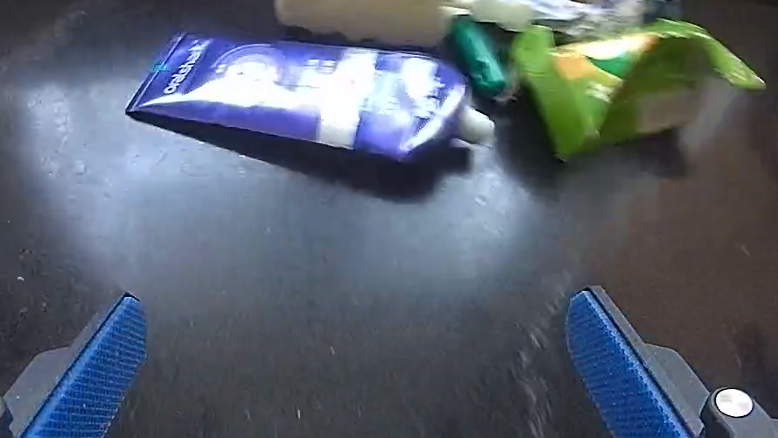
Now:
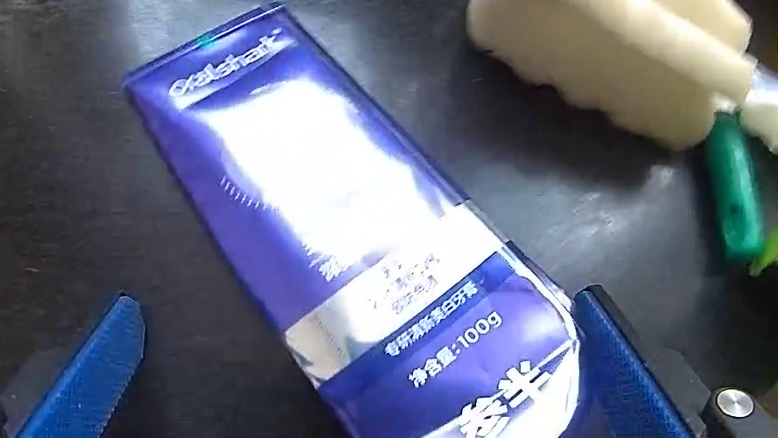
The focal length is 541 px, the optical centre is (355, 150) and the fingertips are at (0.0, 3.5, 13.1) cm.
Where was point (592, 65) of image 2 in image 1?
[355, 11]
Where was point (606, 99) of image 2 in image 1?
[371, 29]
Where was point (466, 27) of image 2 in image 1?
[278, 17]
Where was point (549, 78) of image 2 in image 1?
[333, 28]
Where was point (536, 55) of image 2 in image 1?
[321, 18]
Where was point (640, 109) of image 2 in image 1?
[394, 28]
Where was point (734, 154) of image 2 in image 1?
[469, 35]
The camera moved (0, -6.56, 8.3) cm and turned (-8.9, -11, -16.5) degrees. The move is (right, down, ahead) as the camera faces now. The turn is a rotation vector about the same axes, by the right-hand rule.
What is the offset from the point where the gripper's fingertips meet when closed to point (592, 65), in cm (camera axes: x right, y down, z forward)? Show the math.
Same point in image 1: (355, 11)
Lens distortion: large, but it has little effect on this depth
With the camera's turn undone = (355, 11) rotated by (8.9, 11, 16.5) degrees = (518, -65)
Shift in y = -65 - 65 = -130 px
Pixels from centre = -65 - 150 = -215 px
Depth = (focal length · move down - pixels from centre · move ahead) / shift = (541 · (-6.56) - (-215) · 8.3) / (-130) = (-3548.96 - (-1784.5)) / (-130) = -1764.46 / (-130) = 13.6 cm
Right of the camera ≈ 6.4 cm
Down from the camera ≈ -2.3 cm
Offset = (right, down, depth) - fingertips = (6.4, -2.3, 13.6) - (0.0, 3.5, 13.1) = (6.4, -5.8, 0.5) cm
Would closing now pinch that exact spot? no
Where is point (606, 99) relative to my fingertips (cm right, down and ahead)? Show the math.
Same point in image 1: (371, 29)
Lens distortion: large, but it has little effect on this depth
With the camera's turn undone = (371, 29) rotated by (8.9, 11, 16.5) degrees = (529, -41)
Shift in y = -41 - 99 = -140 px
Pixels from centre = -41 - 150 = -191 px
Depth = (focal length · move down - pixels from centre · move ahead) / shift = (541 · (-6.56) - (-191) · 8.3) / (-140) = (-3548.96 - (-1585.3)) / (-140) = -1963.66 / (-140) = 14.0 cm
Right of the camera ≈ 7.1 cm
Down from the camera ≈ -1.4 cm
Offset = (right, down, depth) - fingertips = (7.1, -1.4, 14.0) - (0.0, 3.5, 13.1) = (7.1, -4.9, 0.9) cm
Would closing now pinch that exact spot? no
